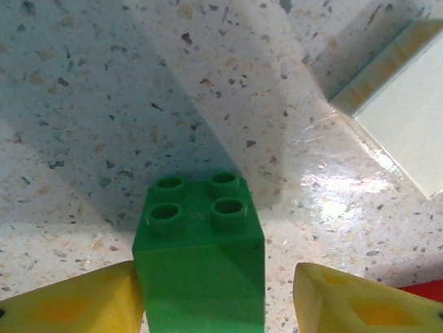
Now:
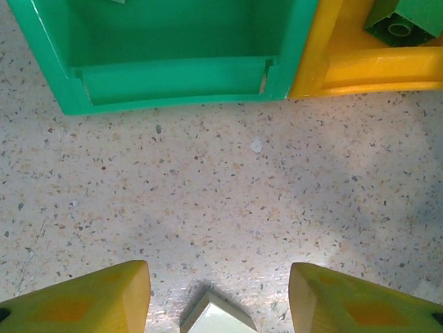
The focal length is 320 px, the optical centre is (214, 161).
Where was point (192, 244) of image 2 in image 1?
out of view
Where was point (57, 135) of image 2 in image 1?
out of view
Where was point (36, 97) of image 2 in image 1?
out of view
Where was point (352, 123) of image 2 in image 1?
out of view
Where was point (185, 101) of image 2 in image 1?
out of view
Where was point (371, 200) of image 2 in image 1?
out of view
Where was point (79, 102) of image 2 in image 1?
out of view
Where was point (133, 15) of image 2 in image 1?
out of view
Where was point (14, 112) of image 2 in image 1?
out of view
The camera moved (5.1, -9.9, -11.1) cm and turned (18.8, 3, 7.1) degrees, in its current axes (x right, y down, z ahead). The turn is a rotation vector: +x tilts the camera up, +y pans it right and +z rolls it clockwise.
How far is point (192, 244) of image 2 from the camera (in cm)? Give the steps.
In image 1: out of view, so can't triangulate
Estimated depth ~ 20.7 cm
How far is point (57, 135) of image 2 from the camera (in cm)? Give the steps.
In image 1: out of view, so can't triangulate
Estimated depth ~ 19.2 cm
